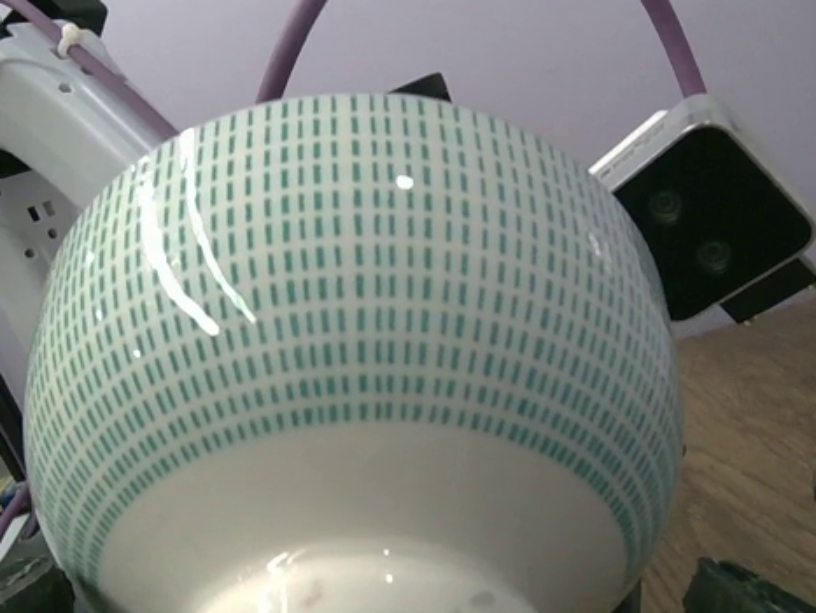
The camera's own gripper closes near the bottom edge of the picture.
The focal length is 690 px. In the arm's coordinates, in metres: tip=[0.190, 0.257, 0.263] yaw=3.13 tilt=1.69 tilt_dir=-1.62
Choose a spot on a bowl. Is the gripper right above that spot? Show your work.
Bowl: pixel (354, 415)
Spot straight below the gripper: (379, 600)
Error right in the picture ≈ 0.006 m (as if seen from straight overhead; perspective puts the point's pixel left of the landing spot)
Error up in the picture ≈ -0.014 m (as if seen from straight overhead; perspective puts the point's pixel above the landing spot)
Picture right, in the arm's axes = (cos(yaw), sin(yaw)) = (cos(3.13), sin(3.13)) = (-1.000, 0.012)
Picture up, in the arm's axes = (-sin(yaw), cos(yaw)) = (-0.012, -1.000)
Move = error right × picture right + error up × picture up = 0.006 × (-1.000, 0.012) + (-0.014) × (-0.012, -1.000) = (-0.006, 0.014) m
New position = tip + move = (0.190, 0.257) + (-0.006, 0.014) = (0.184, 0.271) m
Distance to move = √((-0.006)² + 0.014²) = 0.015 m
Lined up (within 0.02 m)? 0.015 < 0.02, so yes
